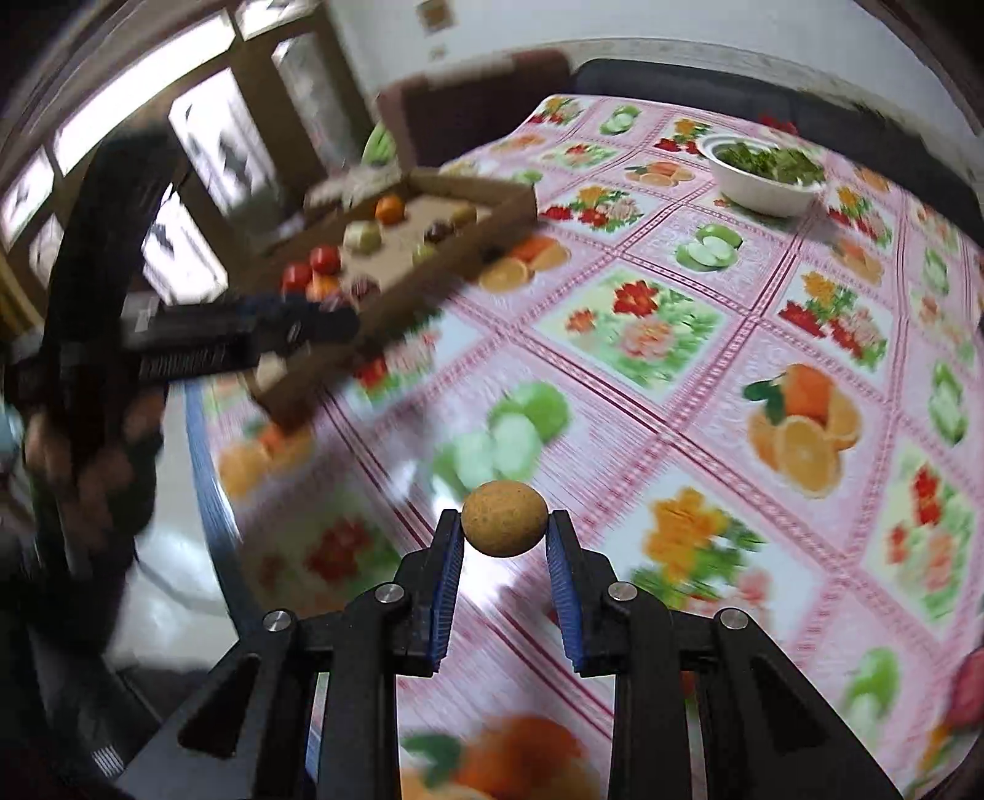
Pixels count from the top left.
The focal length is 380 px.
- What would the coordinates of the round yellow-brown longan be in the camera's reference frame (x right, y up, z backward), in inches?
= (0.0, -1.1, -4.4)
